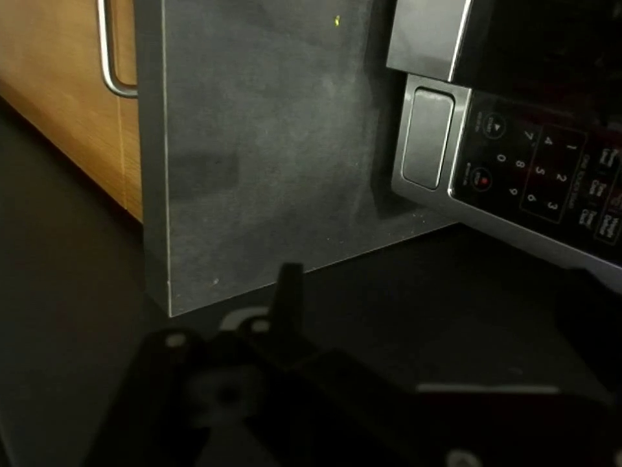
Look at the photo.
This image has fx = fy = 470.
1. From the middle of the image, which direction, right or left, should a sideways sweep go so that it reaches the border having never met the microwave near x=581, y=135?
left
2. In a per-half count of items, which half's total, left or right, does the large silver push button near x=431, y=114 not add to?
left
